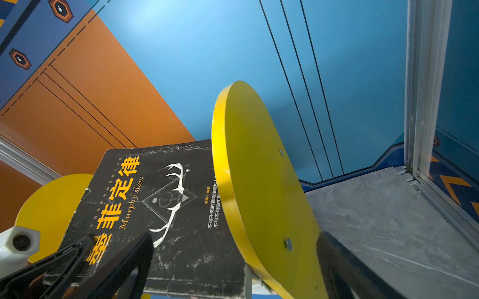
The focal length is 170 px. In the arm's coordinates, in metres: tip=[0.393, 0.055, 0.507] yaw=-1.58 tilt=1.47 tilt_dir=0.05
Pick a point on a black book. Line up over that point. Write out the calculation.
Black book: pixel (152, 189)
Going straight down, the gripper lands at: (261, 270)
Error right in the picture ≈ -0.108 m
Error up in the picture ≈ 0.087 m
Picture right, in the arm's axes = (cos(yaw), sin(yaw)) = (cos(-1.58), sin(-1.58)) = (-0.009, -1.000)
Picture up, in the arm's axes = (-sin(yaw), cos(yaw)) = (1.000, -0.009)
Move = error right × picture right + error up × picture up = -0.108 × (-0.009, -1.000) + 0.087 × (1.000, -0.009) = (0.088, 0.107) m
New position = tip + move = (0.393, 0.055) + (0.088, 0.107) = (0.481, 0.162) m
Distance to move = √(0.088² + 0.107²) = 0.139 m
Lined up before the move (within 0.02 m)? 0.139 ≥ 0.02, so no
